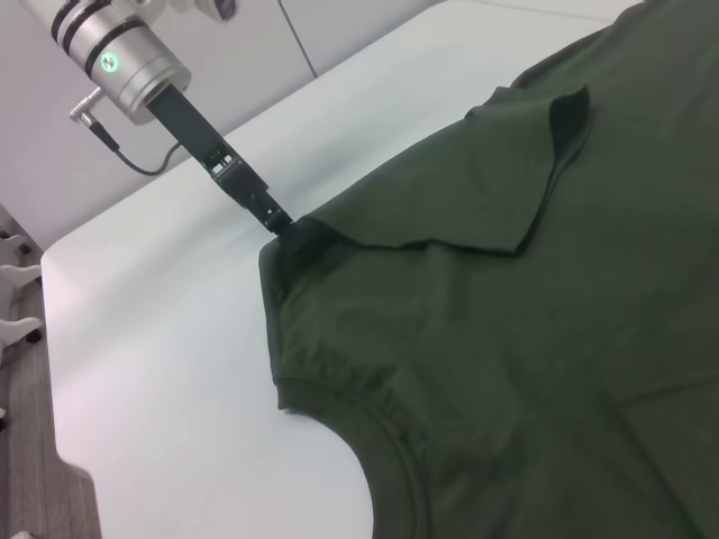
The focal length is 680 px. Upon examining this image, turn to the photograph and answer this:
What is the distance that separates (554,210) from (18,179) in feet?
2.11

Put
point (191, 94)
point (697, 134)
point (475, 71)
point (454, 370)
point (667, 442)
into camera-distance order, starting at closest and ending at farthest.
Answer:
point (667, 442) → point (454, 370) → point (697, 134) → point (475, 71) → point (191, 94)

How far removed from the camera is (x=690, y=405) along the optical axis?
308mm

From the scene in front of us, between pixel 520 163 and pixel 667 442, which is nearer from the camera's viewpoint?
pixel 667 442

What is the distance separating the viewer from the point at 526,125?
500 mm

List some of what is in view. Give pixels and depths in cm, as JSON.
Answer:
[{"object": "neckline", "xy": [388, 439], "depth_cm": 37.0}]

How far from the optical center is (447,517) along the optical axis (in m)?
0.32

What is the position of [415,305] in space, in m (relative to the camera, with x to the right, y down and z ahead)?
(0.032, 0.023, 0.441)

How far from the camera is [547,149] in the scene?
1.626 ft

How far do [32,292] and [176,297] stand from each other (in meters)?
2.46

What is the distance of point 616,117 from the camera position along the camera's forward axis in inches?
20.26

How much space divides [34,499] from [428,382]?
173.1 centimetres

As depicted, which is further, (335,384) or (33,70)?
(33,70)

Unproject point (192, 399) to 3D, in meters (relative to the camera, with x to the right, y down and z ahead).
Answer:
(-0.124, 0.091, 0.486)

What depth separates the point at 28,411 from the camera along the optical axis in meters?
2.11

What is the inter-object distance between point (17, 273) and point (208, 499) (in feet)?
8.97

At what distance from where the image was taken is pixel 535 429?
332 millimetres

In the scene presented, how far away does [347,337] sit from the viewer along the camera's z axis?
1.456 feet
